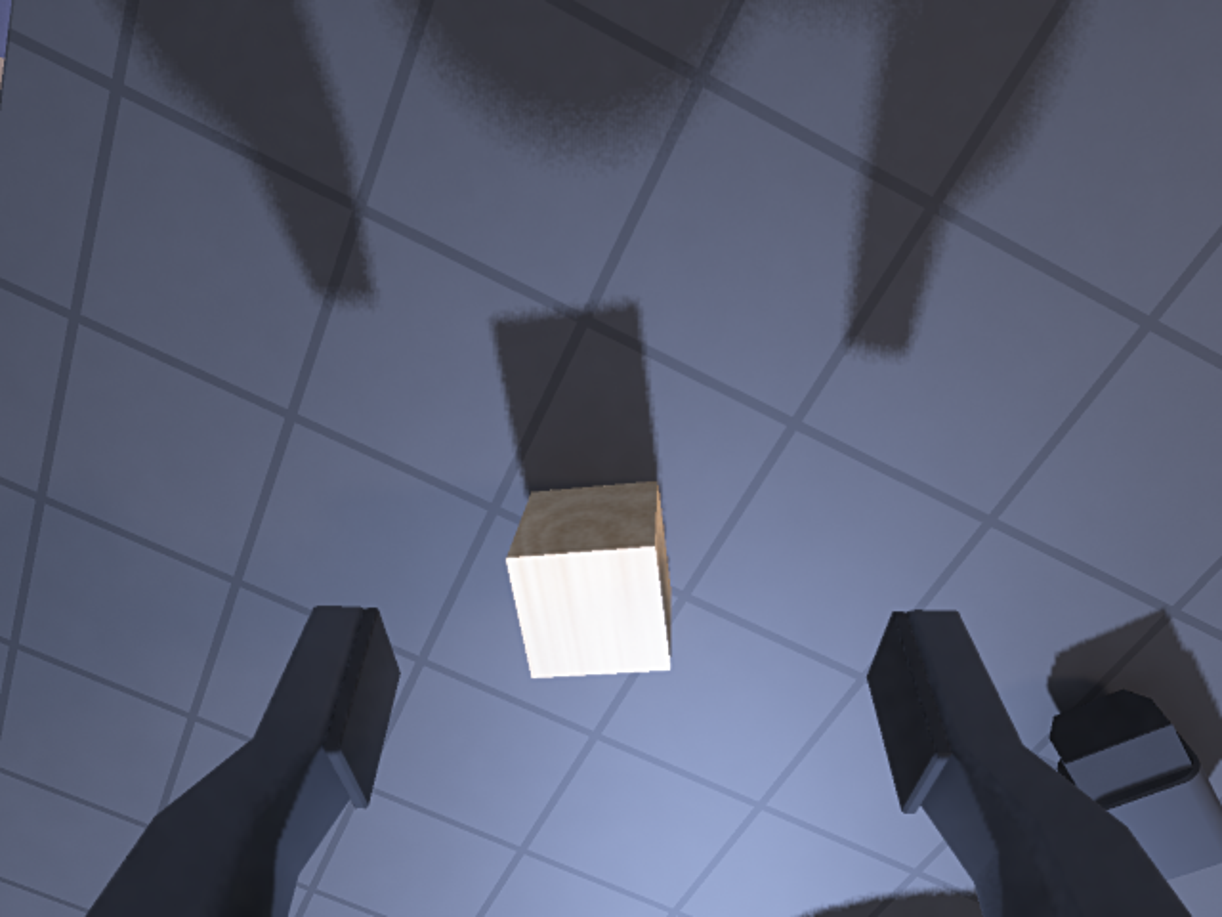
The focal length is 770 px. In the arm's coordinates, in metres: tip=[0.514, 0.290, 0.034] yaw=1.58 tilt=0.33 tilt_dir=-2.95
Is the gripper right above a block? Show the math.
Block: pixel (592, 581)
Spot straight below the gripper: (636, 595)
Error right in the picture ~ -0.009 m
Error up in the picture ~ 0.003 m
Picture right, in the arm's axes = (cos(yaw), sin(yaw)) = (cos(1.58), sin(1.58)) = (-0.009, 1.000)
Picture up, in the arm's axes = (-sin(yaw), cos(yaw)) = (-1.000, -0.009)
Move = error right * picture right + error up * picture up = -0.009 * (-0.009, 1.000) + 0.003 * (-1.000, -0.009) = (-0.003, -0.009) m
Goal = tip + move = (0.514, 0.290) + (-0.003, -0.009) = (0.511, 0.281) m
Distance to move = sqrt((-0.003)**2 + (-0.009)**2) = 0.009 m
Lined up (within 0.02 m)? 0.009 < 0.02, so yes
